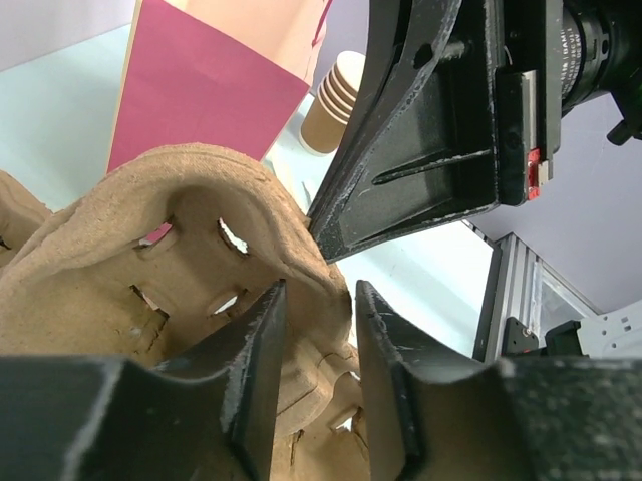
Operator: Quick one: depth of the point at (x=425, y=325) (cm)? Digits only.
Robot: 57.3
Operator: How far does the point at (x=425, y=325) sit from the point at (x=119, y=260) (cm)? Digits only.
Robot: 49.9
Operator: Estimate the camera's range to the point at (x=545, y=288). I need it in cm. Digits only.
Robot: 78.5
